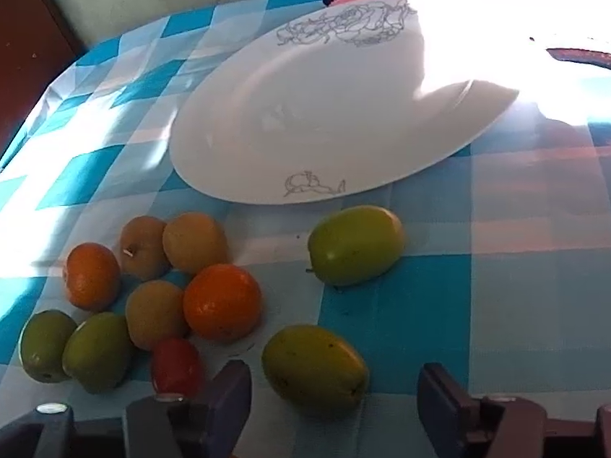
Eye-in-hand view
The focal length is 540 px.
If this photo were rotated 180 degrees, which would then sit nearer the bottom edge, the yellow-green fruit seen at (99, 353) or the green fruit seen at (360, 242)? The green fruit.
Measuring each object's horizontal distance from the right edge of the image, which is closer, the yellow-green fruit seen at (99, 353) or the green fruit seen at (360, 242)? The green fruit.
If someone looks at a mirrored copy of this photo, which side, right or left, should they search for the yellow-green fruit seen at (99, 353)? Right.
